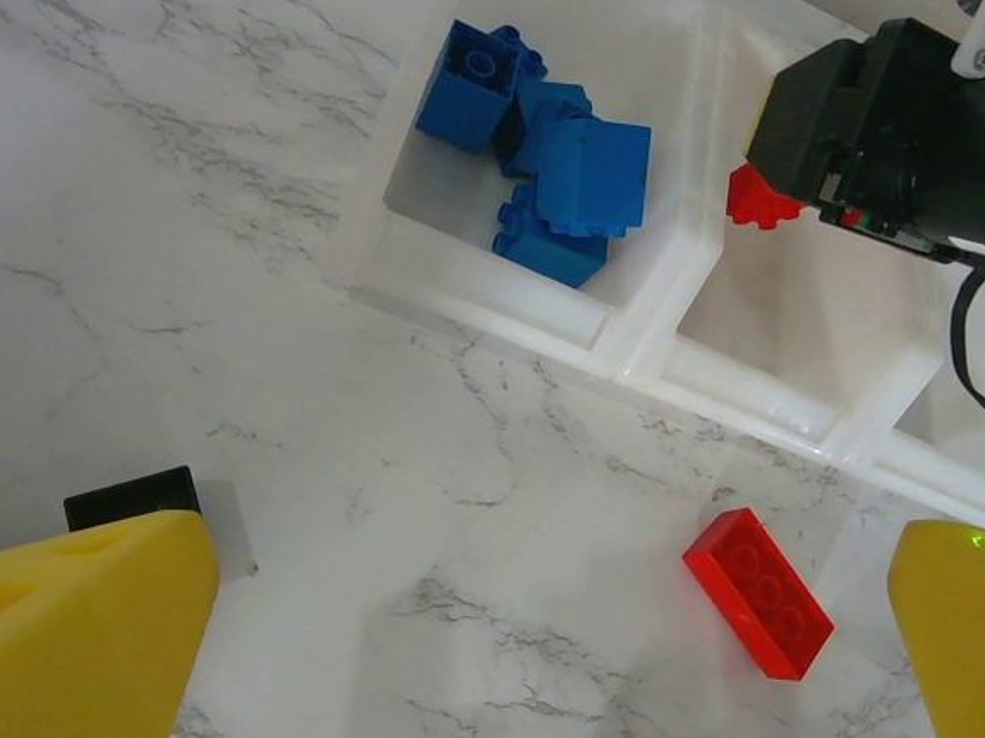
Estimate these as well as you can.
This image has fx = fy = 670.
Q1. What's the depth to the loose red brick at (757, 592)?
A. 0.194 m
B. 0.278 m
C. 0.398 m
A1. B.

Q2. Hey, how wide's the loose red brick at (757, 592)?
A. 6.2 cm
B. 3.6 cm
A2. B.

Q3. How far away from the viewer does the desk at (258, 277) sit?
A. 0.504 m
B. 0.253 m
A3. B.

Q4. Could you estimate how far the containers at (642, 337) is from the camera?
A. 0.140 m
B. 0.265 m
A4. B.

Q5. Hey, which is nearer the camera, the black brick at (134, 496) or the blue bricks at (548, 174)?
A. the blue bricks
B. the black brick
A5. B.

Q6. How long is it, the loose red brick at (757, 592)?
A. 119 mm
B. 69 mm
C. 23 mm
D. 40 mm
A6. B.

